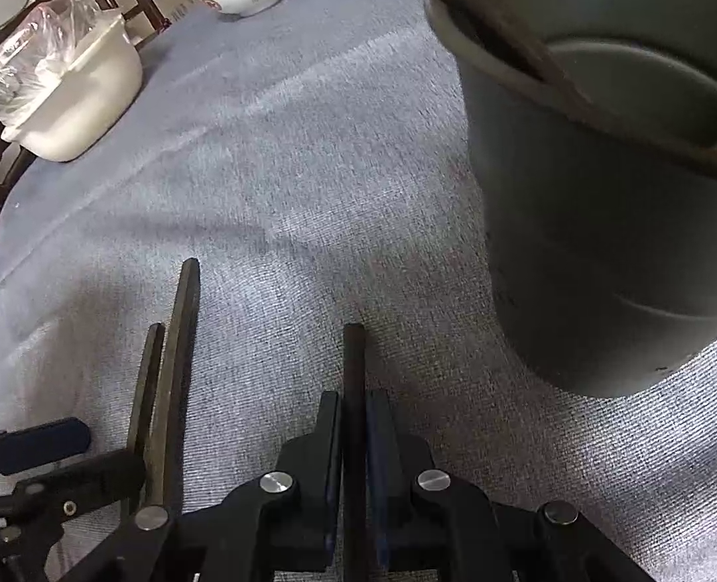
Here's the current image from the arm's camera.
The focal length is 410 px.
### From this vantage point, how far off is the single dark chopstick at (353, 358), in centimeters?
13.0

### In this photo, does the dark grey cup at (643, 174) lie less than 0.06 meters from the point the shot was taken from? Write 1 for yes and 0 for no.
1

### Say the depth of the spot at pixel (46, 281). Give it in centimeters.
24.1

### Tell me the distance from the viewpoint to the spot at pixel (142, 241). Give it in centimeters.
21.1

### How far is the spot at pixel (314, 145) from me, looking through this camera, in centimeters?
19.6

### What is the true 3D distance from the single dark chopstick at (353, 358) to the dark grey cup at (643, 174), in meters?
0.107

